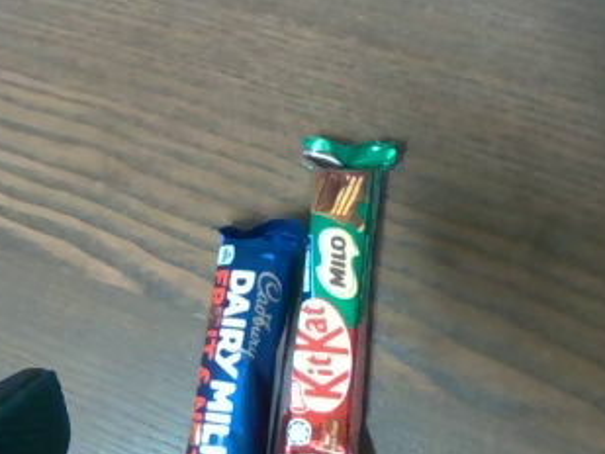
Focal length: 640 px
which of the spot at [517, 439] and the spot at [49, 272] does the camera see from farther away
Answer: spot at [49, 272]
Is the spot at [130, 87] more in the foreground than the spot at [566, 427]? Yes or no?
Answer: no
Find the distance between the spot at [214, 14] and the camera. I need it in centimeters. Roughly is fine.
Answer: 31
